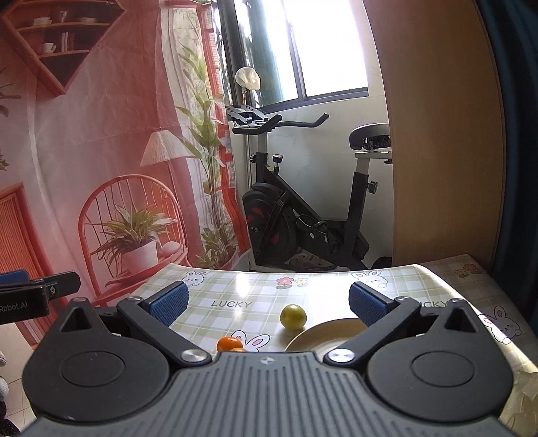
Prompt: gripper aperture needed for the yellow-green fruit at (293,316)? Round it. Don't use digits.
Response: five centimetres

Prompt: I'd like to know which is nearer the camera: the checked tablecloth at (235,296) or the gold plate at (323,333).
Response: the gold plate

